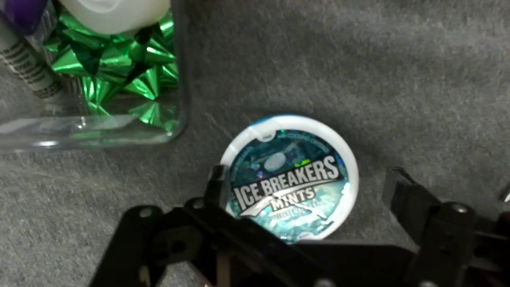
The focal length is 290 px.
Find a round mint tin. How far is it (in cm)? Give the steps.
Location: (289, 158)
Edges: (229, 145), (353, 206)
Size in pixels = sqrt((353 - 229)^2 + (206 - 145)^2) = 138 px
Real size ≈ 7.5 cm
Distance from the camera = focal length * real size / size in pixels = 290 * 7.5 / 138 = 15.8 cm
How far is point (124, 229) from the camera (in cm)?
9.7
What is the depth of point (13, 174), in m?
0.175
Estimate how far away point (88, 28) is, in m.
0.127
